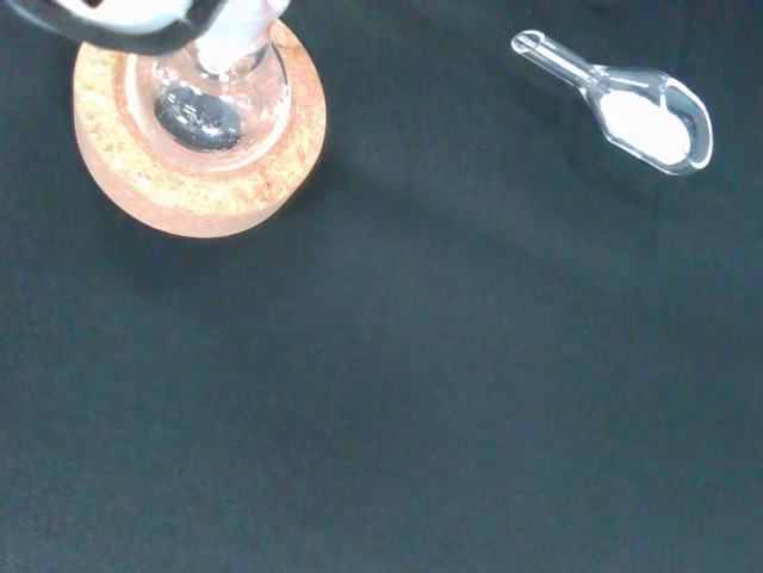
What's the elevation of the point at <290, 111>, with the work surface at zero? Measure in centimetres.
3.2 cm.
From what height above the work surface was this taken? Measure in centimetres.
25.2 cm.
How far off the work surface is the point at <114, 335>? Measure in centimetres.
0.0 cm.
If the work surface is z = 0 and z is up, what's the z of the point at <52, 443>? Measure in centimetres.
0.0 cm.
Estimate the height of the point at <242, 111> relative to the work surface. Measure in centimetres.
3.7 cm.
